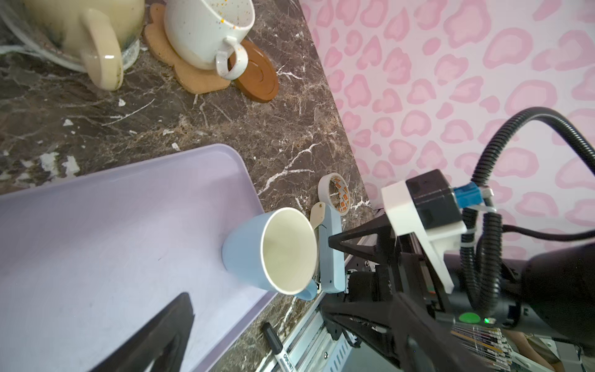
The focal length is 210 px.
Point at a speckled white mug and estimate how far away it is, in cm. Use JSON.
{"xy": [207, 26], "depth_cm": 24.1}
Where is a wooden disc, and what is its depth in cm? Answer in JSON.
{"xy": [257, 83], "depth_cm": 38.3}
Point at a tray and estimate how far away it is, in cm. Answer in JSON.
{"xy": [112, 239], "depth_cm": 20.3}
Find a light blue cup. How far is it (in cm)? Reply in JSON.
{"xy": [251, 254], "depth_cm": 20.4}
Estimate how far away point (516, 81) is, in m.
0.438
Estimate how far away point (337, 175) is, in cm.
48.1
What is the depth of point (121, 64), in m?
0.177
